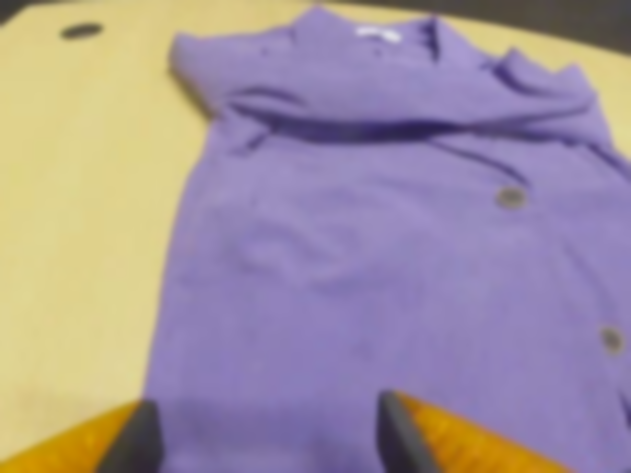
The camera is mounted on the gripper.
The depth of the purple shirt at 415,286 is 262 millimeters.
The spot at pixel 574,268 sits 283 millimeters from the camera.
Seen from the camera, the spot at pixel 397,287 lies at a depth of 260 millimeters.
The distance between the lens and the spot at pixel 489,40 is 632 millimeters.
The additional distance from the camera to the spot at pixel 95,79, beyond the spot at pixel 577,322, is 155 millimeters.
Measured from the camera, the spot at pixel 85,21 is 524 millimeters away.
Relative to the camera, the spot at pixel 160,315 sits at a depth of 230 millimeters.
